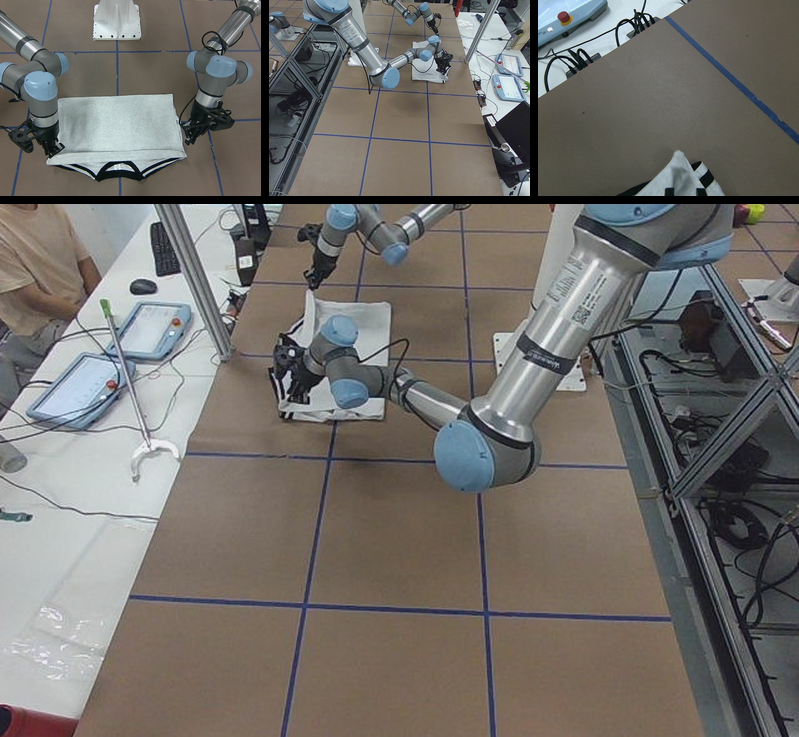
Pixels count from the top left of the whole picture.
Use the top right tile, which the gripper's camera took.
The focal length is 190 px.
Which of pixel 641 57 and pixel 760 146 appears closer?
pixel 760 146

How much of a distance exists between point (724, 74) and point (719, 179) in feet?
0.501

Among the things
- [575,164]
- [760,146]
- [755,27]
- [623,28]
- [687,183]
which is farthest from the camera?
[623,28]

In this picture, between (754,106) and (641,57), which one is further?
(641,57)

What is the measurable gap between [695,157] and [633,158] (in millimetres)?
83

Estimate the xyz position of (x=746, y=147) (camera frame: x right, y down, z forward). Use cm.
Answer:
(9.9, 6.5, 24.1)

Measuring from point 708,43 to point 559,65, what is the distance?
1.289 feet

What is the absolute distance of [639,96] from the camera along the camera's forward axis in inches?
11.71

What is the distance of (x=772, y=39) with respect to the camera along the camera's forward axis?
30.9 centimetres

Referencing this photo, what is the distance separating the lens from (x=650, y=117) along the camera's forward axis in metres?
0.279

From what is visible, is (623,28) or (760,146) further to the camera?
(623,28)

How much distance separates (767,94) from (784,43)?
3.97 inches

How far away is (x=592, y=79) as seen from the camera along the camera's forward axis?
1.069ft

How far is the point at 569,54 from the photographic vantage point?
0.506 m

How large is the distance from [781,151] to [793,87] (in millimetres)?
95

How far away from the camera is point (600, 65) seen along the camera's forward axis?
0.337 metres

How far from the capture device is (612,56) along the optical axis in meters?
0.343

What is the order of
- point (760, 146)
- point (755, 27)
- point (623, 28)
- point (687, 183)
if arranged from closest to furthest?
point (687, 183) < point (760, 146) < point (755, 27) < point (623, 28)

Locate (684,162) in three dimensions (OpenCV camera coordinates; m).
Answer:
(0.018, 0.075, 0.217)

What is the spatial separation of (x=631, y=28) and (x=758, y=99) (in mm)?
374

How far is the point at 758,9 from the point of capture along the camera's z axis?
0.343 meters

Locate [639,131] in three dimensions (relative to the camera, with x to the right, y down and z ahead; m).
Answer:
(-0.043, 0.049, 0.271)

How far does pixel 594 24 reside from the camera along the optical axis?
1.784 ft
